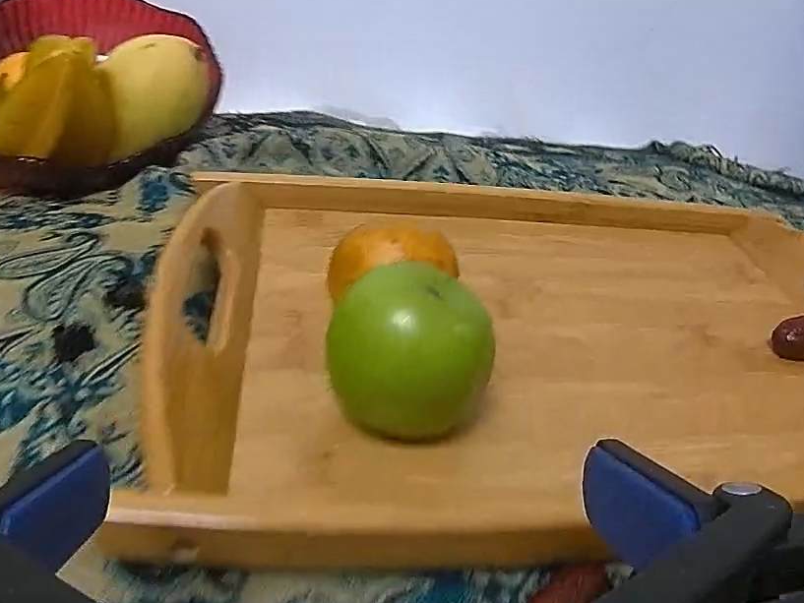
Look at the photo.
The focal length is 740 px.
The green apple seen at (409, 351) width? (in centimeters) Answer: Around 5.8 cm across.
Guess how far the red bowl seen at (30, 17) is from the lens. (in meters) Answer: Estimated at 0.557 m.
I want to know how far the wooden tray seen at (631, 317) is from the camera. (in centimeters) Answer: That's 34.9 cm.
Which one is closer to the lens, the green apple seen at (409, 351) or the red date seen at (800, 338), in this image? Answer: The green apple is in front.
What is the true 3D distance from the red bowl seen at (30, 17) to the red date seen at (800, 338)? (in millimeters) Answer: It's about 603 mm.
